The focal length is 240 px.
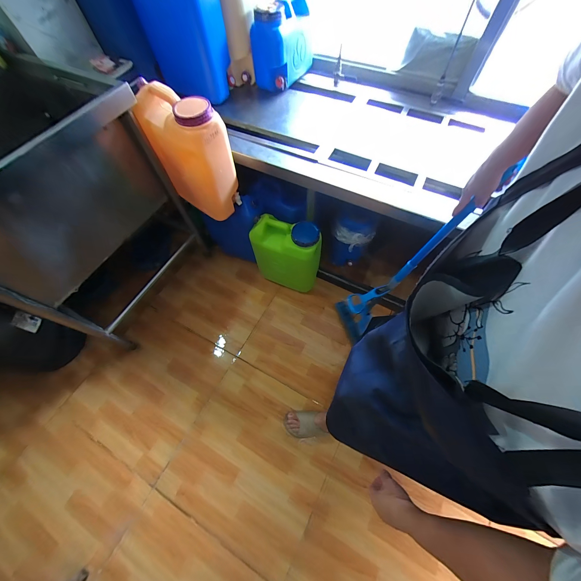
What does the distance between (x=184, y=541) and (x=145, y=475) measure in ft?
0.995

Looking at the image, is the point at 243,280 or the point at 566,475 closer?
the point at 566,475

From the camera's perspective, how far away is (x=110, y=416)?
1174 mm

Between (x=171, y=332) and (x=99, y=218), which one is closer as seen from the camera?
(x=99, y=218)

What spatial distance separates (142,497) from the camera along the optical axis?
3.402 feet

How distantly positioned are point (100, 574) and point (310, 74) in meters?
2.337

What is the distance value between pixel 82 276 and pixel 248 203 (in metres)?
0.732

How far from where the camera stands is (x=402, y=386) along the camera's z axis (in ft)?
1.303

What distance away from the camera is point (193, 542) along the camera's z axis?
37.77 inches

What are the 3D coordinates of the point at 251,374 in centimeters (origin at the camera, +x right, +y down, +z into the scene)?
(-19.1, 41.6, 120.5)

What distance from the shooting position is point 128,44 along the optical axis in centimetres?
101.5

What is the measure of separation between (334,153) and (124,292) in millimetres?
1410

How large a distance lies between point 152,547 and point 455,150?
209.4 cm

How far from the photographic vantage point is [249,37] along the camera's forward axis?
98.7 centimetres

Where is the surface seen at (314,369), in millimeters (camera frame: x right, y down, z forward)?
(120, 394, 1211)

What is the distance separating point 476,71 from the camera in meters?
1.043

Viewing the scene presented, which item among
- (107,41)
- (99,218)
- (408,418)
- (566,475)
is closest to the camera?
(566,475)

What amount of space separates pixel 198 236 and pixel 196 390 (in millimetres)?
809

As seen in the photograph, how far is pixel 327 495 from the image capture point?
3.252 feet

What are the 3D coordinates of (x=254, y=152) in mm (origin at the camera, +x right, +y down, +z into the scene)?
(-144, -544, 963)

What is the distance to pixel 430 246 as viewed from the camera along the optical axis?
29.00 inches

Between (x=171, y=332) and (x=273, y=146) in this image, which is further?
(x=171, y=332)

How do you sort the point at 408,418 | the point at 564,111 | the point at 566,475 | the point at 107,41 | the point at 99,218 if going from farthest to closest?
the point at 107,41
the point at 99,218
the point at 408,418
the point at 564,111
the point at 566,475
